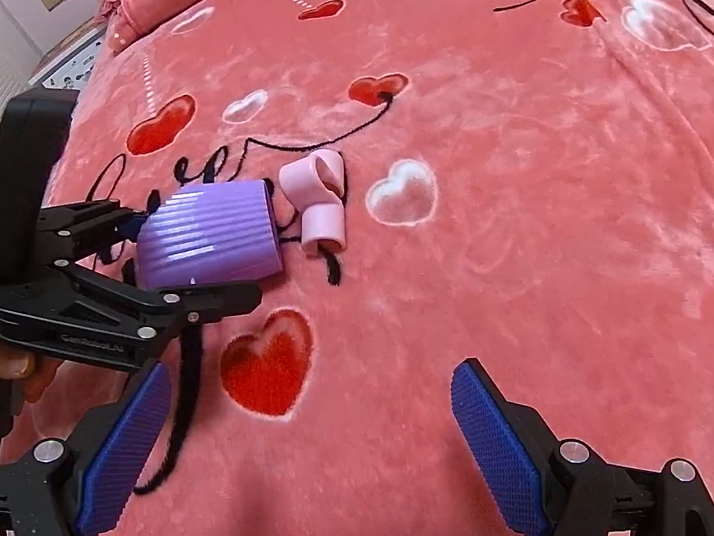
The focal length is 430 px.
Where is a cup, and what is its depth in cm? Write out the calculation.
Location: (209, 242)
Edge pixels: (136, 241), (275, 228)
Apparent size = sqrt((275 - 136)^2 + (241 - 228)^2) = 140 px
Physical size ≈ 7.7 cm
Distance = focal length * physical size / apparent size = 430 * 7.7 / 140 = 23.6 cm
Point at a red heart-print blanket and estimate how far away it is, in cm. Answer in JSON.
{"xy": [548, 215], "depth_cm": 19.3}
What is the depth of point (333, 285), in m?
0.224
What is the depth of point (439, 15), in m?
0.347
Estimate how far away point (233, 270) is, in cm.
22.3
